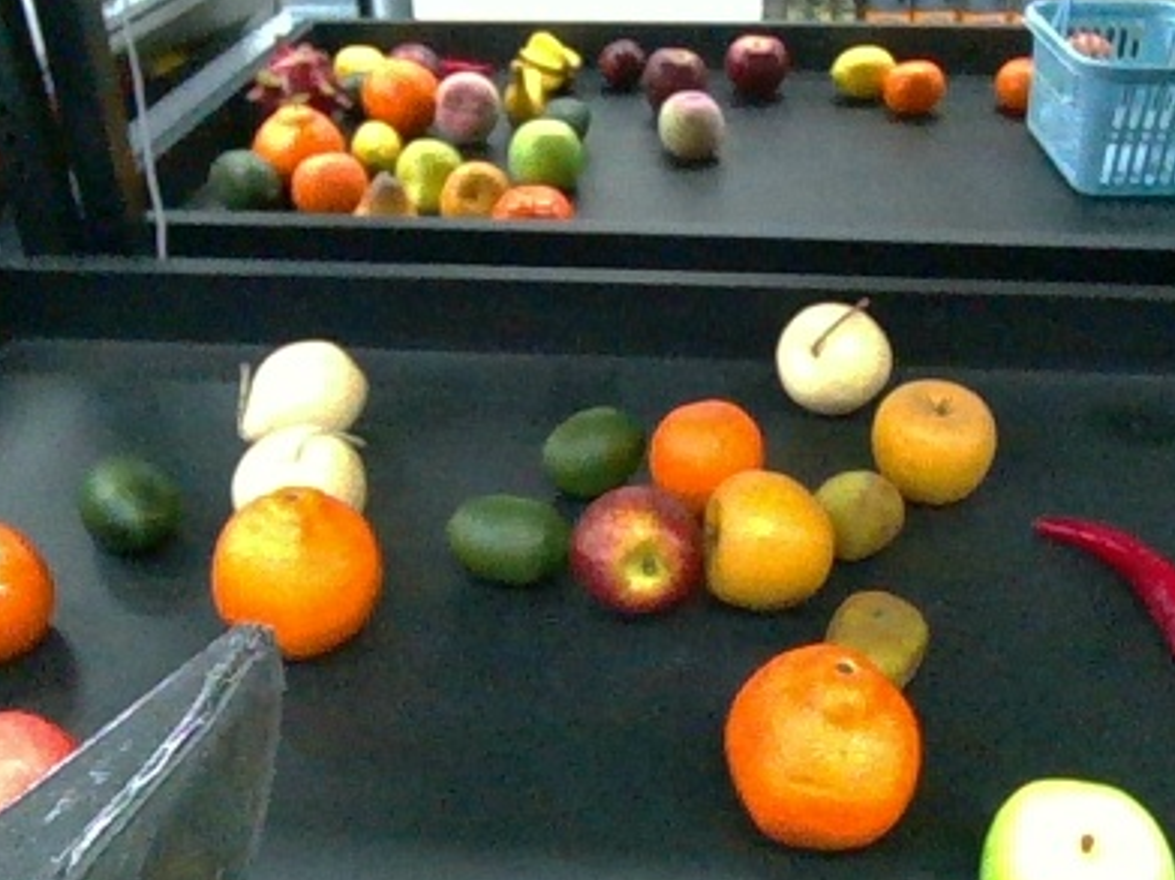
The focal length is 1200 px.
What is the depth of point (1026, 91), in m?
1.72
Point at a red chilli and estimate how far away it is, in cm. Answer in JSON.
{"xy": [1134, 581], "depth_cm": 77.4}
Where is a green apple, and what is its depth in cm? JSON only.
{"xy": [1077, 878], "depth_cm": 52.4}
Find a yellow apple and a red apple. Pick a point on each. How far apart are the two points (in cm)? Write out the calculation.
Yellow apple: pixel (930, 440), depth ≈ 83.5 cm
Red apple: pixel (638, 548), depth ≈ 71.6 cm
Gap in the image plane ≈ 21.0 cm
Depth gap = 83.5 - 71.6 = 11.9 cm
Distance = √(gap in the image plane² + depth gap²) = √(21.0² + 11.9²) = 24.1 cm
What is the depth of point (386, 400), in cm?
97.5
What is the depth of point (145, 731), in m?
0.09
